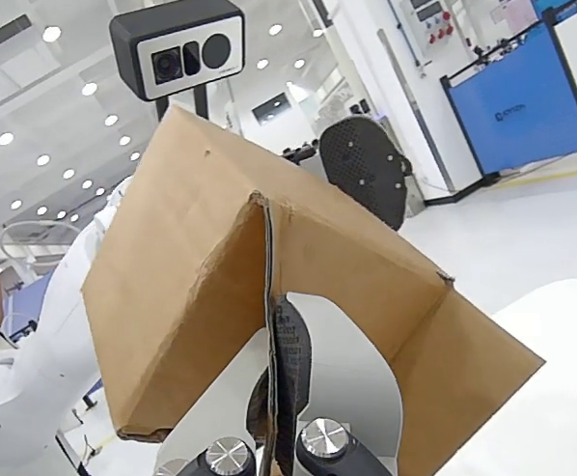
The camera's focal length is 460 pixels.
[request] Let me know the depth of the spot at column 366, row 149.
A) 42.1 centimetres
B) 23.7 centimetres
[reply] B
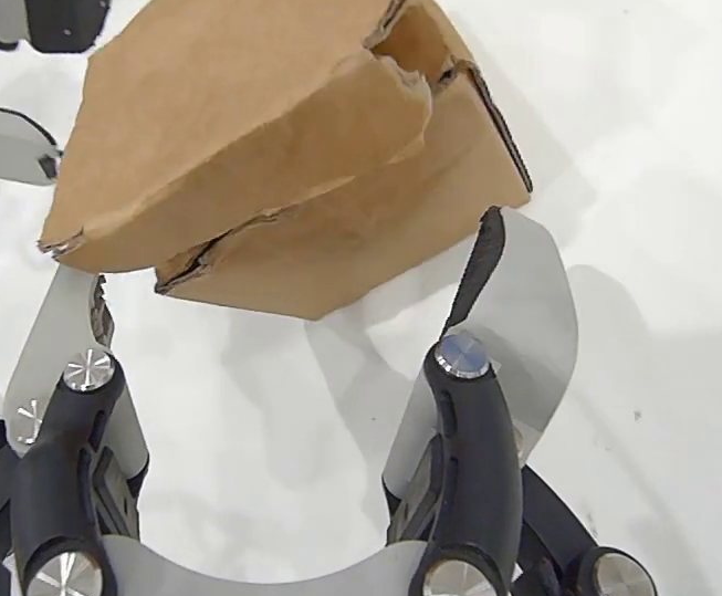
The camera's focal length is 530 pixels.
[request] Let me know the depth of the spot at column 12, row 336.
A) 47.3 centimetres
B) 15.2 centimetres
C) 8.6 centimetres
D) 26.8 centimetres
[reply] D
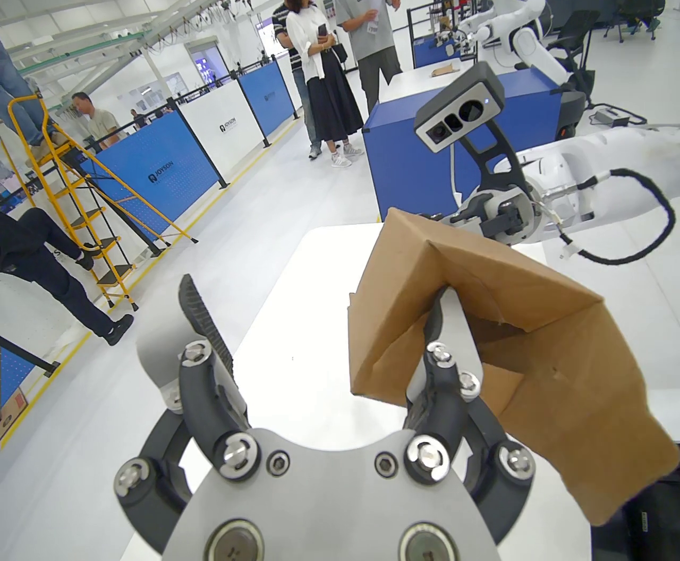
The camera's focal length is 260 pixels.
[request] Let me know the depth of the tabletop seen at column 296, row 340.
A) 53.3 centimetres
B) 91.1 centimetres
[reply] A
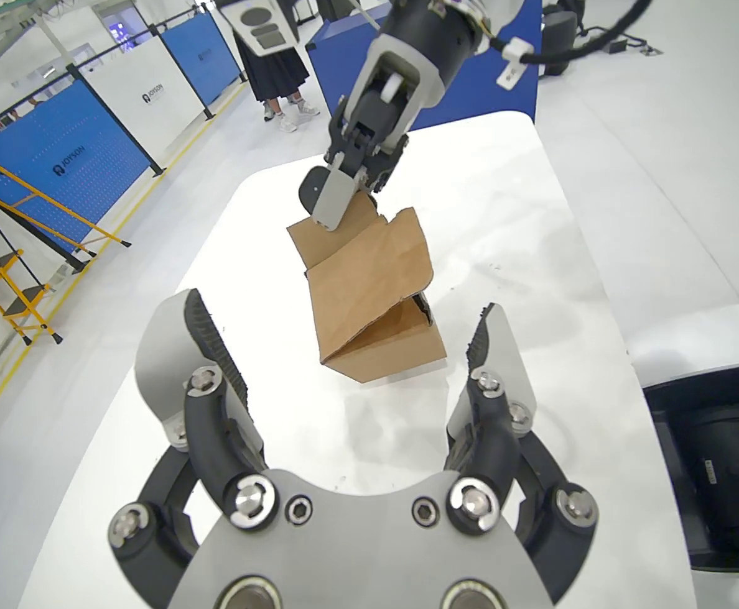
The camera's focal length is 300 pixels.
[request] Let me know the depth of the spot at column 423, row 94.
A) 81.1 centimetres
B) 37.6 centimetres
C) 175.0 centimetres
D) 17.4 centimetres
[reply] D
